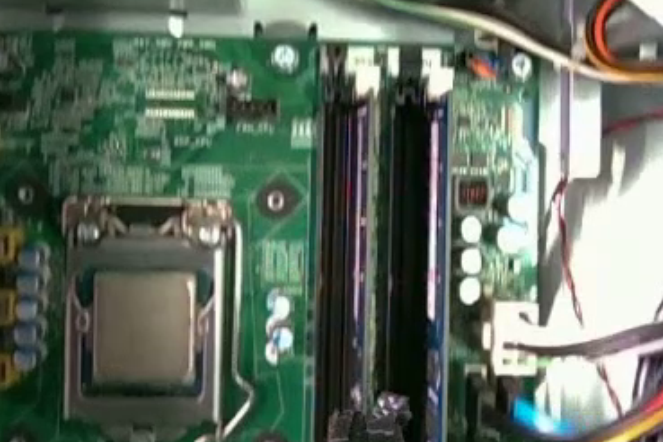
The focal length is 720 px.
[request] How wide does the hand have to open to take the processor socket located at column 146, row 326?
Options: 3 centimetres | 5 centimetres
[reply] 5 centimetres
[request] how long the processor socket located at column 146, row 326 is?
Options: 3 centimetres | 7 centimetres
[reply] 7 centimetres
